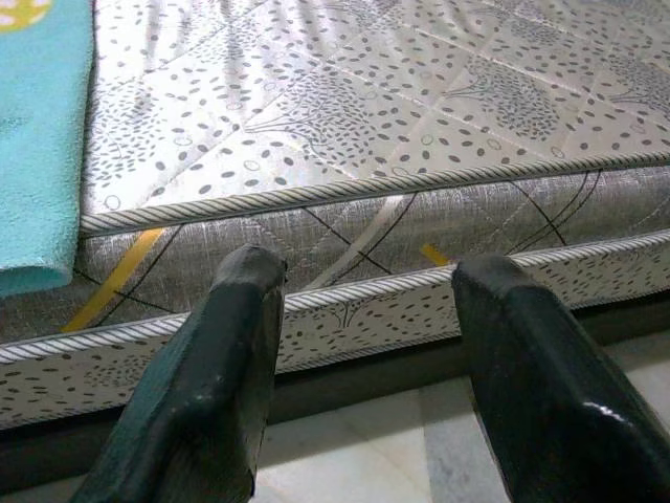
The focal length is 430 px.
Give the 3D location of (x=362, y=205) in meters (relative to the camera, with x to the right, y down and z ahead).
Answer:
(0.017, -0.026, 0.271)

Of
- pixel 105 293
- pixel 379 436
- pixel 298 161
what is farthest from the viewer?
pixel 379 436

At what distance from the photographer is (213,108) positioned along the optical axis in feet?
0.99

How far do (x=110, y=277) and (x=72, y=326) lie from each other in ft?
0.14

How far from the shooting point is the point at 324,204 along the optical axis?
0.27m

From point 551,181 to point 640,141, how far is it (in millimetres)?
96

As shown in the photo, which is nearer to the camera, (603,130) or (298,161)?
(298,161)

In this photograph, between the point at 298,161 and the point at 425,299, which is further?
the point at 425,299

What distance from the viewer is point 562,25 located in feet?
1.40

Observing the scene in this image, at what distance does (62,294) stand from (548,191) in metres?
0.32

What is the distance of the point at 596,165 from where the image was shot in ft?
1.01

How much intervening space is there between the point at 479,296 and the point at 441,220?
0.21 meters

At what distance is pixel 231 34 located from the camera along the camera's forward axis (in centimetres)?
36.2

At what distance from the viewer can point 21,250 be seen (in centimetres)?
20.8

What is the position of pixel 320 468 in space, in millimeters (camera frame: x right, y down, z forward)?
(-19, 289, 559)

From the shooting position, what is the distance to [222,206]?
253 mm

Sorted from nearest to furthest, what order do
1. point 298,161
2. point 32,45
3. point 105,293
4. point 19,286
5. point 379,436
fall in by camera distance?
point 19,286 → point 105,293 → point 298,161 → point 32,45 → point 379,436

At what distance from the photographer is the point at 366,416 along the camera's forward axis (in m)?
0.60

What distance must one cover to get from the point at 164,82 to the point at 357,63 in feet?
0.50

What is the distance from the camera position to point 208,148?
28.0 centimetres

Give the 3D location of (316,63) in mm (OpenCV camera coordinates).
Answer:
(-15, -150, 347)

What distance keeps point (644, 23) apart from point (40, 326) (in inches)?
23.76

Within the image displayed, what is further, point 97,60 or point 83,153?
point 97,60
